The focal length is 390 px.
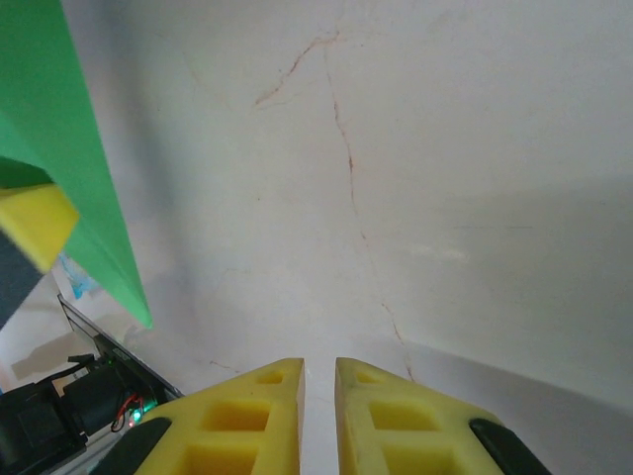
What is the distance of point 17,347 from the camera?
640 millimetres

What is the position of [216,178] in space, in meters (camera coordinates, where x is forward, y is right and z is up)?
(0.171, -0.043, 0.026)

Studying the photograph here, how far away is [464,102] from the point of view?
0.284 ft

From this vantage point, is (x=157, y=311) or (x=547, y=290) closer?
(x=547, y=290)

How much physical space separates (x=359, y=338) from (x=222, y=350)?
4.98 inches

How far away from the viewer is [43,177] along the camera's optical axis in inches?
6.36

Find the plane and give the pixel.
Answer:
[59,130]

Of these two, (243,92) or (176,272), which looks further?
(176,272)

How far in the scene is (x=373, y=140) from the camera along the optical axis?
0.107 metres

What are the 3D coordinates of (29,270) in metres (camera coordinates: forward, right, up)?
(0.153, -0.114, -0.013)

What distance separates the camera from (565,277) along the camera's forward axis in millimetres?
85

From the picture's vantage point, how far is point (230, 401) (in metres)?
0.071

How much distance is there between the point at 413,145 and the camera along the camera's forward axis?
9.9 cm

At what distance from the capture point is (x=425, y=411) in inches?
2.74

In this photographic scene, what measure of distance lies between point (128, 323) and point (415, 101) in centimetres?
37.8

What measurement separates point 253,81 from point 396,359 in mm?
107

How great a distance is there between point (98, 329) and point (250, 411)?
21.24 inches

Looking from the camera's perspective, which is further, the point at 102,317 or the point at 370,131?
the point at 102,317
